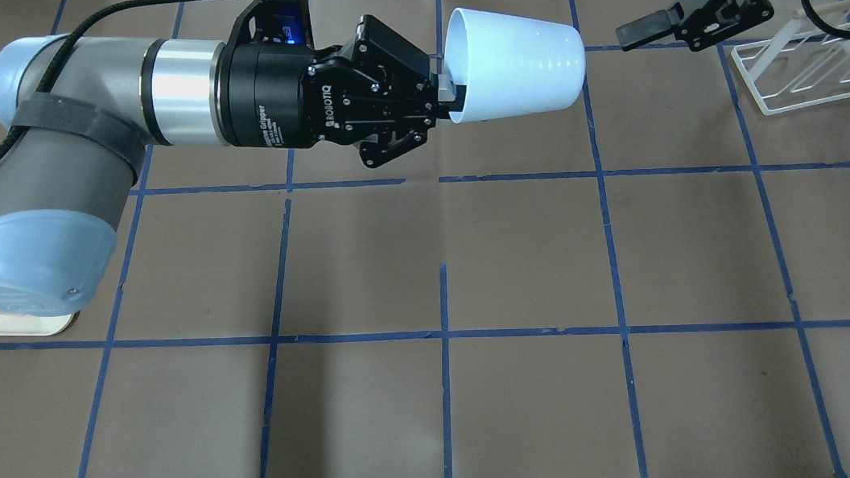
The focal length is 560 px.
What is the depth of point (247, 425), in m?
0.749
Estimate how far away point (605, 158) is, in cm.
88.3
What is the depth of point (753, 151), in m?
0.873
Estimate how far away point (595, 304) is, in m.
0.793
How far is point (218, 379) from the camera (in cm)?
77.4
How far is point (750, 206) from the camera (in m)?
0.837
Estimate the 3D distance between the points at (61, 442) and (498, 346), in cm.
59.9
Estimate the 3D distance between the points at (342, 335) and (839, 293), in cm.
69.5
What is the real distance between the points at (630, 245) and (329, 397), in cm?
47.8
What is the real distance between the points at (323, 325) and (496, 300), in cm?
24.9
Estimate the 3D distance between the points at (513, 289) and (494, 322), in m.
0.055
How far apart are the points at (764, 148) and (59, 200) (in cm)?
92.0
